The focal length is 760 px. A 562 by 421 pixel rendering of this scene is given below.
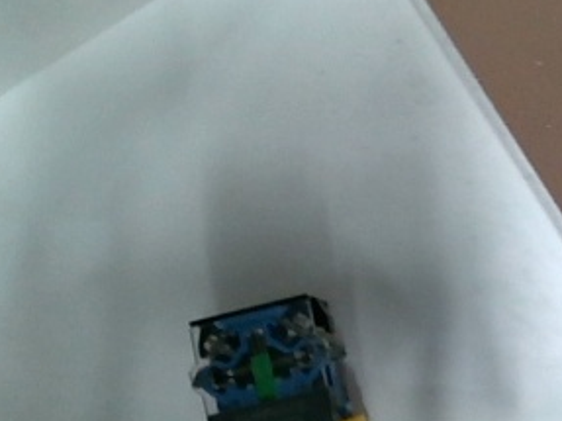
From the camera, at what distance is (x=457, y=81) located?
0.23 m

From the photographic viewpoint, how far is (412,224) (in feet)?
0.74

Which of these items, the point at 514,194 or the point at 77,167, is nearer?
the point at 514,194

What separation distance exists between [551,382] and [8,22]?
0.19 metres

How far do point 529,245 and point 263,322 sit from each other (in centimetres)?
8.1

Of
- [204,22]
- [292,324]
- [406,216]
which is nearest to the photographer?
[292,324]

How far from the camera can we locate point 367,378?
225 mm

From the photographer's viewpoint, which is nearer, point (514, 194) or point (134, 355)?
point (514, 194)

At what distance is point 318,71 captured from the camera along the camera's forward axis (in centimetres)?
24.0

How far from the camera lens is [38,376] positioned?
25.2cm

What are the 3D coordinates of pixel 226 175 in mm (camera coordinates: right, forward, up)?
(-16, 244, 11)

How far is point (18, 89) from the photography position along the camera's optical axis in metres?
0.27

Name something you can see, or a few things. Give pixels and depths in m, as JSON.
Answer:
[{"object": "drawer floor", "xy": [26, 265], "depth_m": 0.258}]

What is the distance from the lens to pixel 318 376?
0.661 feet

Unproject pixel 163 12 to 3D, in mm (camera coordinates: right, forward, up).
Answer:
(-36, 256, 63)

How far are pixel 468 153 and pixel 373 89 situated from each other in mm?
36

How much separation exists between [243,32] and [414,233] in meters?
0.08

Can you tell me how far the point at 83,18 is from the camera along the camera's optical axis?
0.817 ft
